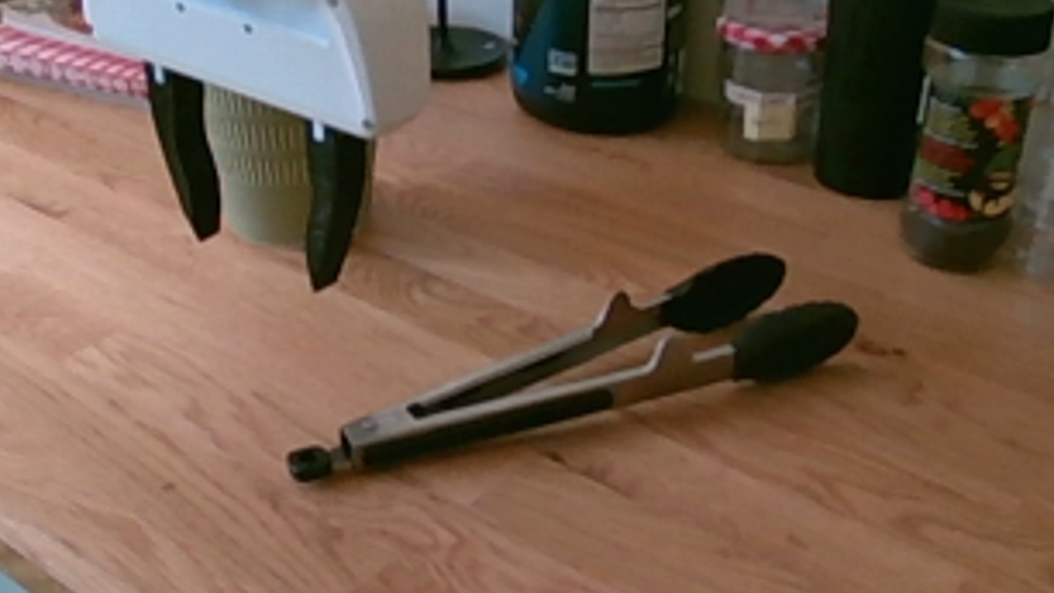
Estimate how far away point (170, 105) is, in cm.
68.1
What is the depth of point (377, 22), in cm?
56.8
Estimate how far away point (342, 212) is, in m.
0.656
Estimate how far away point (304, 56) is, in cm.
59.7
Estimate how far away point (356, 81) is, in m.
0.582
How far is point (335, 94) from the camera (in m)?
0.595
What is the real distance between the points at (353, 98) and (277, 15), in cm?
5.4
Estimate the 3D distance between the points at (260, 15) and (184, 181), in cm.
12.7
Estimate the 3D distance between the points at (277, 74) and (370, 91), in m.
0.058
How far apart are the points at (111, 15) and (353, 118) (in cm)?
16.0
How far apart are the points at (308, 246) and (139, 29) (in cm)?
13.3
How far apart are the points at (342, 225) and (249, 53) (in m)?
0.094
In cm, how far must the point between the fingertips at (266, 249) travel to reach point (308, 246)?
4.9
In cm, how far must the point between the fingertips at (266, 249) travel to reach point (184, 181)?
5.5
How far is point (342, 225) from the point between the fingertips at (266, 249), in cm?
6.0
